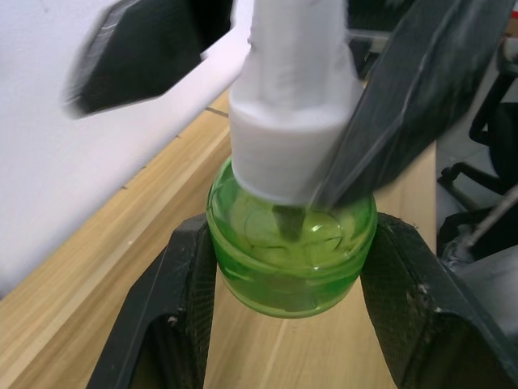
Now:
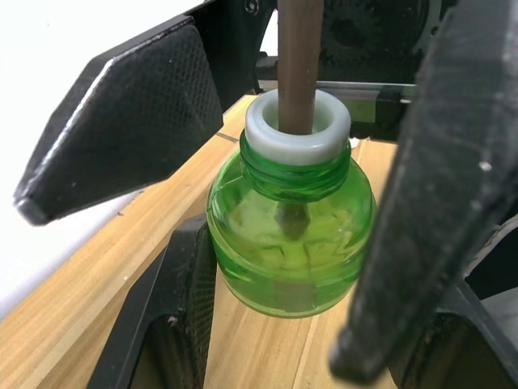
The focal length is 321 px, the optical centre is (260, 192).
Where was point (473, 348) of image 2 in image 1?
on the gripper
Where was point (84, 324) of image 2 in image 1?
[95, 282]
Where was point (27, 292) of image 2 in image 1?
[43, 257]
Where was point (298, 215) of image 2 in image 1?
moved
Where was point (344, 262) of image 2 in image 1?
on the gripper
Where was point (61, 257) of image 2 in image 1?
[73, 226]
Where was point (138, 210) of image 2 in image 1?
[141, 183]
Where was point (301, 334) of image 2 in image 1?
hidden
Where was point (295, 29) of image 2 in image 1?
out of view
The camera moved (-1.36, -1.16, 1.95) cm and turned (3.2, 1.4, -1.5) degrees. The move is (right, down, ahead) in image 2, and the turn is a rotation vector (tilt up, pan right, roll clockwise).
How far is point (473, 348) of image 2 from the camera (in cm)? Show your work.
Same point in image 1: it moves with the camera, so can't triangulate
Depth ≈ 5.7 cm
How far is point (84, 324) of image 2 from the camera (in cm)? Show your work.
Same point in image 1: (95, 282)
Lens distortion: small
With the camera's turn undone = (95, 282) rotated by (-3.2, -1.4, 1.5) degrees = (79, 298)
Parallax in y = 298 - 324 = -26 px
Pixels from centre = 298 - 192 = 106 px
Depth = (focal length * move down - pixels from centre * move ahead) / parallax = (321 * (-1.16) - 106 * 1.95) / (-26) = (-372.36 - 206.7) / (-26) = -579.06 / (-26) = 22.3 cm
